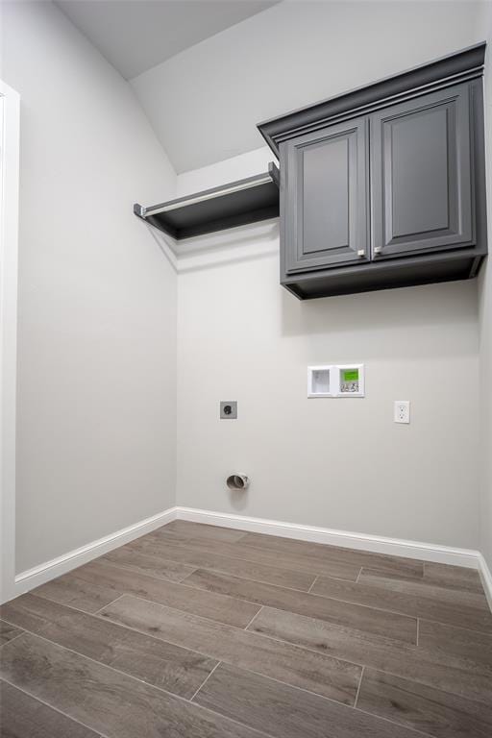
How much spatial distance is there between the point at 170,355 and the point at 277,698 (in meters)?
1.97

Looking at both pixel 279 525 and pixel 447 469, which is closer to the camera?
pixel 447 469

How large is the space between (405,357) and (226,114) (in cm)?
180

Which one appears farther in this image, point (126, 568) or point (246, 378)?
point (246, 378)

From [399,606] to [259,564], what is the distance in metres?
0.66

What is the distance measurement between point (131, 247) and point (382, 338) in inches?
60.6

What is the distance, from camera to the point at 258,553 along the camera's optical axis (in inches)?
81.6

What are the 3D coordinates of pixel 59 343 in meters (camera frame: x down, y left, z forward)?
(-0.12, 0.88, 1.86)

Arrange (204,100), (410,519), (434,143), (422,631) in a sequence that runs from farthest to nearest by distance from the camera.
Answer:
(204,100)
(410,519)
(434,143)
(422,631)

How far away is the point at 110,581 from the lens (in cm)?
175

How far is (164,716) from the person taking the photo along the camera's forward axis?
1018 mm

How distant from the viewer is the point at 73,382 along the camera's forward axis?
193 cm

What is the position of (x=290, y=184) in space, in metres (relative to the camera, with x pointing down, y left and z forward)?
(-0.94, -0.23, 2.01)

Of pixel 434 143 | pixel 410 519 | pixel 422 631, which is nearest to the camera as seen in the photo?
pixel 422 631

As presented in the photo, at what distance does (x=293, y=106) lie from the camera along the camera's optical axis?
226 centimetres

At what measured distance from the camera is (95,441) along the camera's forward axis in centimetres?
204

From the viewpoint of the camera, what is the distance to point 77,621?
1.44 meters

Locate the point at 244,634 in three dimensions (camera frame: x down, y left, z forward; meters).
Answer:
(0.92, 0.00, 1.36)

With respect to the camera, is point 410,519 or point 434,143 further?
point 410,519

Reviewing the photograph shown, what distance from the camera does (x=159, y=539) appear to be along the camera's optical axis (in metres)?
2.27

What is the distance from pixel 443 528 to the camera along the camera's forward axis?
6.39 ft

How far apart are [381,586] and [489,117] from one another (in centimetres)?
196

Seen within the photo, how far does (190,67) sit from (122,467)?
230cm
